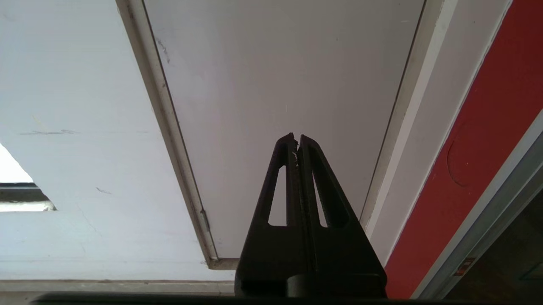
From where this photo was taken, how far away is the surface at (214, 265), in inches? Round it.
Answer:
In this image, the depth of the surface at (214, 265) is roughly 42 in.
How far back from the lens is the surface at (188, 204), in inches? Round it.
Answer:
Looking through the camera, the surface at (188, 204) is about 32 in away.
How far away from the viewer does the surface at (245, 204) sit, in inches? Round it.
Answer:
The depth at the surface at (245, 204) is 33 in.
